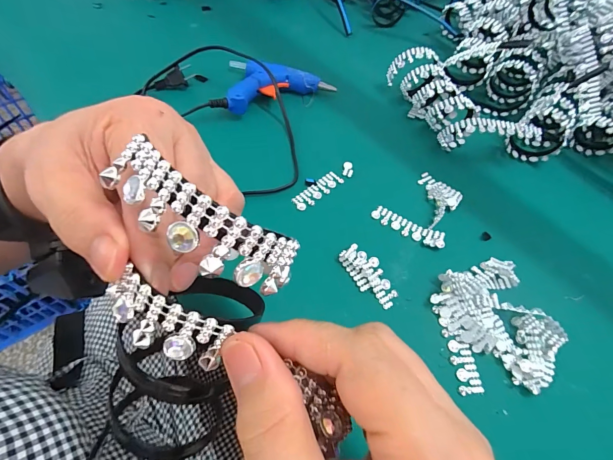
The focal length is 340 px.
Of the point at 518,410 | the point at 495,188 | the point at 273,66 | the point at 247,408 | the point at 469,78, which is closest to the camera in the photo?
the point at 247,408

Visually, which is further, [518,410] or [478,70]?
[478,70]

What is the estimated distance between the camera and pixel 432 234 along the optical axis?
35.1 centimetres

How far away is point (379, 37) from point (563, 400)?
1.793 feet

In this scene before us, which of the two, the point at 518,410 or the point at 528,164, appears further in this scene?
the point at 528,164

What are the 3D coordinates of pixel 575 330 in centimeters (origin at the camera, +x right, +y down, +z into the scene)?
(25.1, 9.4, 31.4)

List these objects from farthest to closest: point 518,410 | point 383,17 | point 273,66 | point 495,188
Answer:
point 383,17, point 273,66, point 495,188, point 518,410

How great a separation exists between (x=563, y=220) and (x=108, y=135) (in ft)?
1.490

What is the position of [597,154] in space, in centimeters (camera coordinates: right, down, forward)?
(38.2, -9.9, 44.0)

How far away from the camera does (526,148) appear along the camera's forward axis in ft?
1.446

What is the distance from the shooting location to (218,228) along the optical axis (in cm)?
10.0

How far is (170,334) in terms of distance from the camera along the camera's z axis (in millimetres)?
111

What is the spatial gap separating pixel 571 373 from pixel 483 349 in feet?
0.263

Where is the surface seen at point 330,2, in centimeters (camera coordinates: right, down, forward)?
(4.3, -41.2, 60.9)

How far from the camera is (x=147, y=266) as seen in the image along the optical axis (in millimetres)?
113

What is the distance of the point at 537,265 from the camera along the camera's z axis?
350 millimetres

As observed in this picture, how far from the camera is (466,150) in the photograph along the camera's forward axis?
426mm

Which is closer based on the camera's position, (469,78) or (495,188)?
(495,188)

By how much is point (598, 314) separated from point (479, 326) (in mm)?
132

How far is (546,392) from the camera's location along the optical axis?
283mm

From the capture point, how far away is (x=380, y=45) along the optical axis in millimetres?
535

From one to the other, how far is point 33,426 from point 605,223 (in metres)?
0.548

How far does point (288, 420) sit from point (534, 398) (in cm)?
28.1
